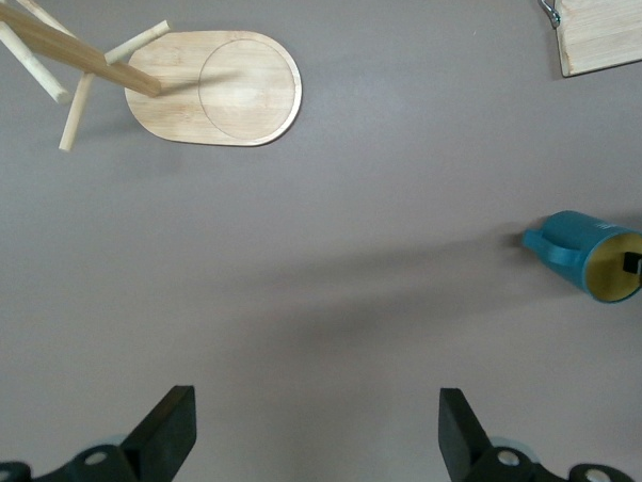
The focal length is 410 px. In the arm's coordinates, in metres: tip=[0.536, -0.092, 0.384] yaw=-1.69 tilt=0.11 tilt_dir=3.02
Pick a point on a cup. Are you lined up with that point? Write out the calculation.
Cup: at (583, 247)
Spot straight below the gripper: (336, 228)
Error right in the image ≈ 0.261 m
Error up in the image ≈ -0.006 m
Image right, in the arm's axes = (cos(yaw), sin(yaw)) = (cos(-1.69), sin(-1.69)) = (-0.119, -0.993)
Image up, in the arm's axes = (-sin(yaw), cos(yaw)) = (0.993, -0.119)
Move = error right * image right + error up * image up = 0.261 * (-0.119, -0.993) + (-0.006) * (0.993, -0.119) = (-0.037, -0.258) m
Goal = tip + move = (0.536, -0.092) + (-0.037, -0.258) = (0.499, -0.350) m
Distance to move = sqrt((-0.037)^2 + (-0.258)^2) = 0.261 m
Lined up (within 0.02 m)? 0.261 >= 0.02, so no
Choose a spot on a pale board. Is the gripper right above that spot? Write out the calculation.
Pale board: at (230, 84)
Spot straight below the gripper: (336, 228)
Error right in the image ≈ -0.126 m
Error up in the image ≈ 0.183 m
Image right, in the arm's axes = (cos(yaw), sin(yaw)) = (cos(-1.69), sin(-1.69)) = (-0.119, -0.993)
Image up, in the arm's axes = (-sin(yaw), cos(yaw)) = (0.993, -0.119)
Move = error right * image right + error up * image up = -0.126 * (-0.119, -0.993) + 0.183 * (0.993, -0.119) = (0.197, 0.103) m
Goal = tip + move = (0.536, -0.092) + (0.197, 0.103) = (0.733, 0.011) m
Distance to move = sqrt(0.197^2 + 0.103^2) = 0.222 m
Lined up (within 0.02 m)? 0.222 >= 0.02, so no
